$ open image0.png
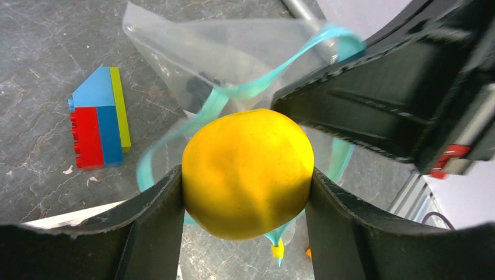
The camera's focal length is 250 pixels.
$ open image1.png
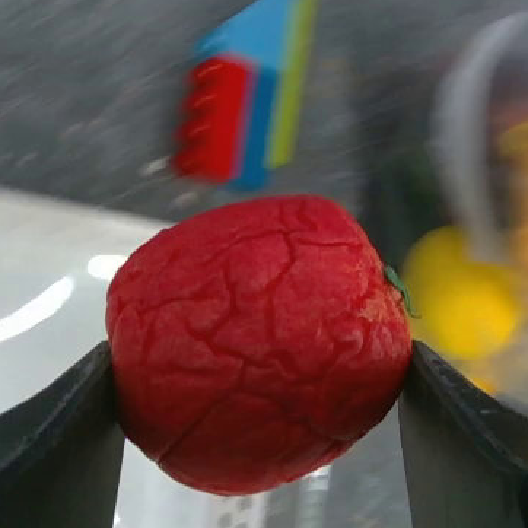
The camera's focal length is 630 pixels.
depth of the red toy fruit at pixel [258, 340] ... 11.2 cm
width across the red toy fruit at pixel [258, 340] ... 5.8 cm
